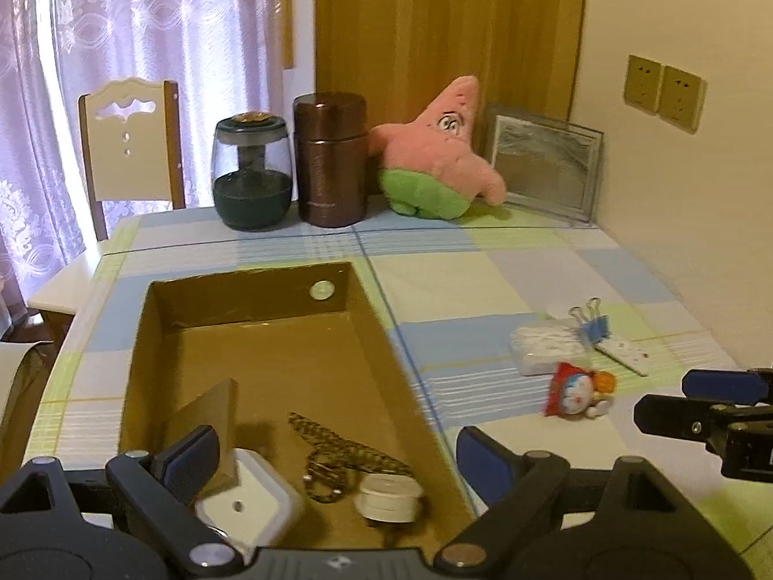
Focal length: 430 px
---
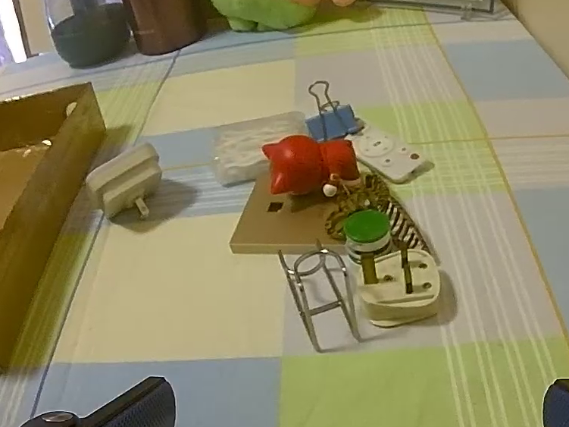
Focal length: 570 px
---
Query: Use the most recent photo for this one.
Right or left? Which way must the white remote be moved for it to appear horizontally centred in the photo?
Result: left
